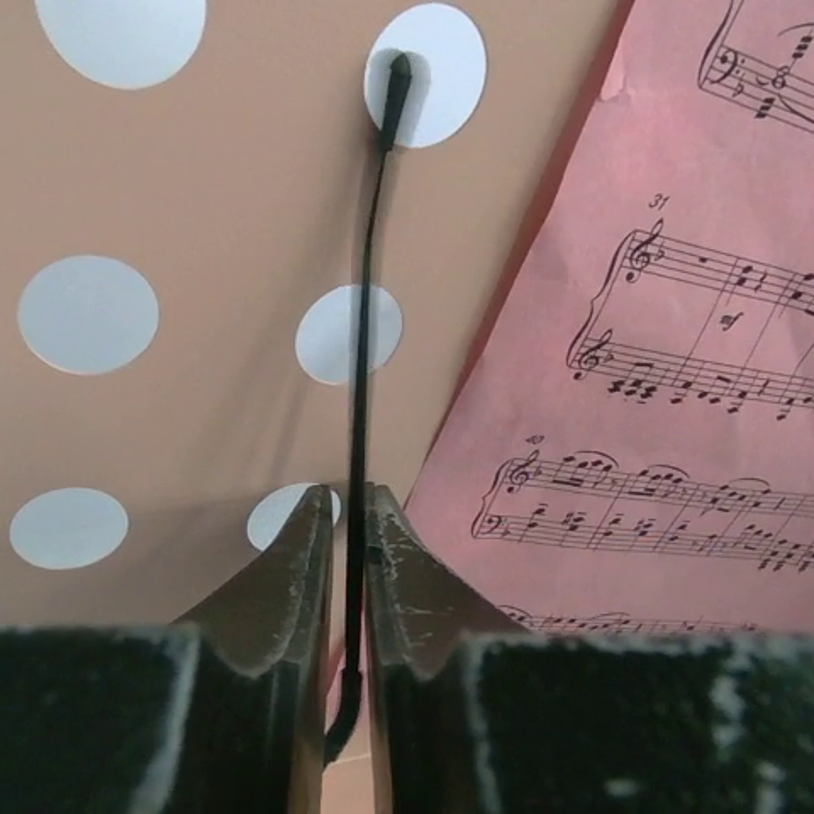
The lateral offset of the pink page at pixel (753, 448) from the gripper fingertips is 0.097 metres right.
In this image, the depth of the pink page at pixel (753, 448) is roughly 0.174 metres.
